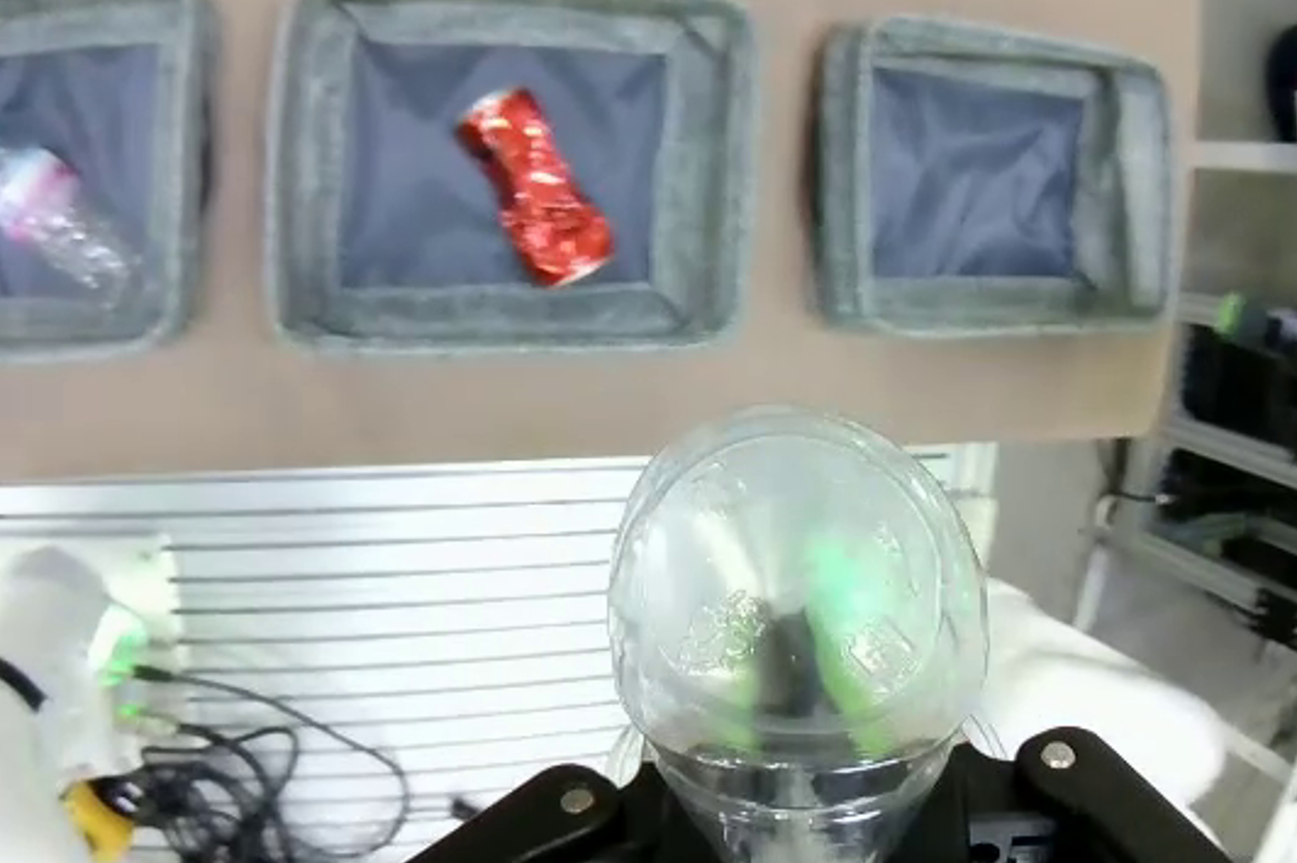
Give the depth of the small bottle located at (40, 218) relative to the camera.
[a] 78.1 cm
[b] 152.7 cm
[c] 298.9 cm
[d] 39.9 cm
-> d
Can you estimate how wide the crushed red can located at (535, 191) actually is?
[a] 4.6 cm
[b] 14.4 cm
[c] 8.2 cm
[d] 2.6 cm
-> a
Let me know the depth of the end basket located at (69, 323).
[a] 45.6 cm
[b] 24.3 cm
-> a
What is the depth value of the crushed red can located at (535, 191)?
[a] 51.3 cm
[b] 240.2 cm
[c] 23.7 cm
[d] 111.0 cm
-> a
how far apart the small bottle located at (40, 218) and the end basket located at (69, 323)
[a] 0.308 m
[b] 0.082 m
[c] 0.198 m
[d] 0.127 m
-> b
